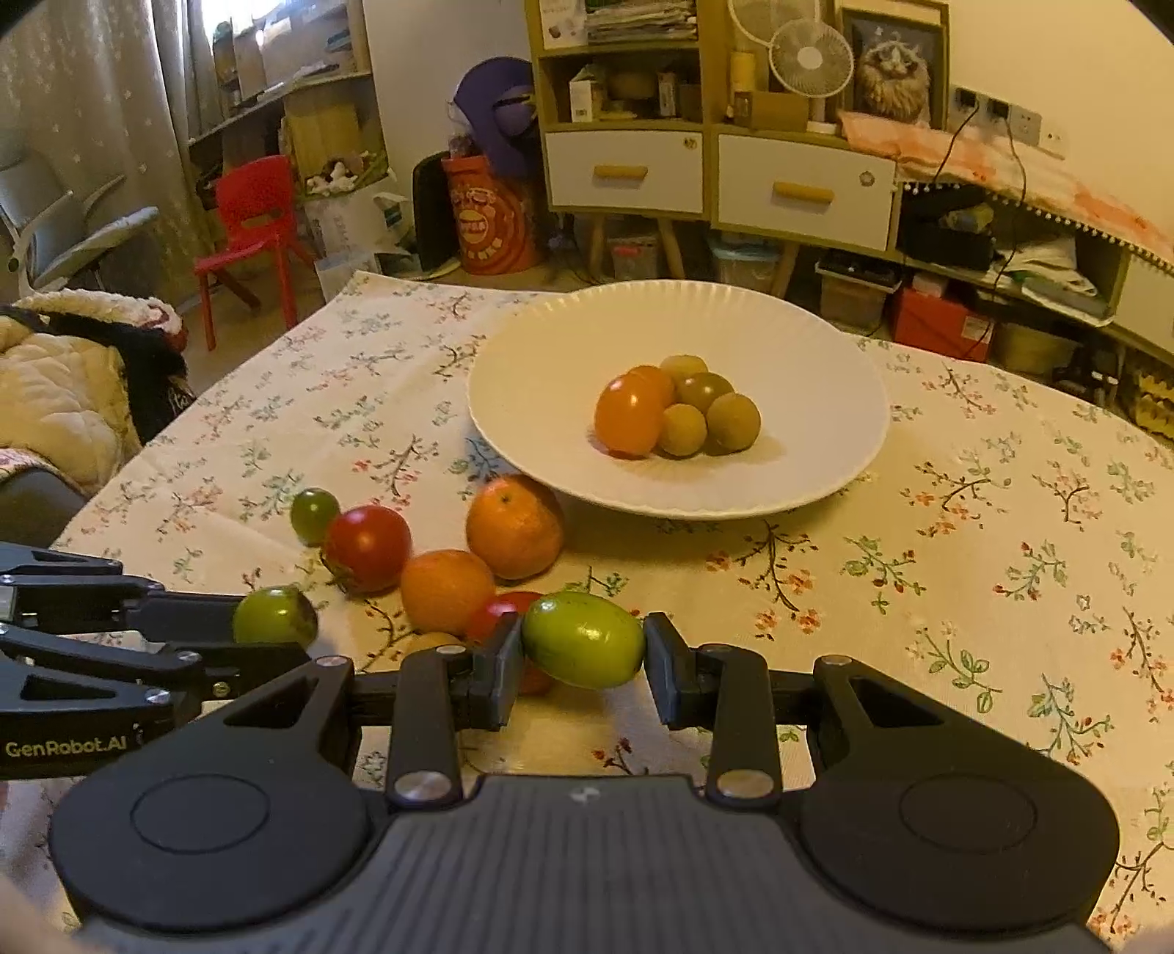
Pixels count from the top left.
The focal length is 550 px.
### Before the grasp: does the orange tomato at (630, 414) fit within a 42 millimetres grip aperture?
Yes.

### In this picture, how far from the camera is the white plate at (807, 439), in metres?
About 0.246 metres.

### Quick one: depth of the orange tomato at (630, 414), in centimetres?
About 24.4 centimetres.

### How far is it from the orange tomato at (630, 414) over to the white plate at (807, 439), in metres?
About 0.087 metres.

